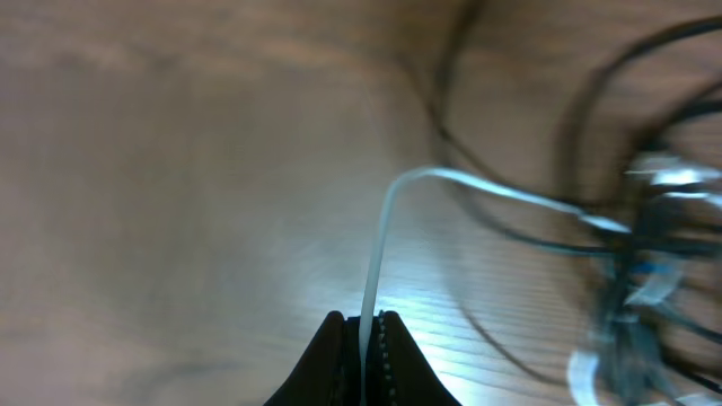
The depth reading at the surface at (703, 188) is nineteen centimetres.
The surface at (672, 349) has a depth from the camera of twenty-one centimetres.
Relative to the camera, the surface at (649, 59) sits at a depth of eighteen centimetres.
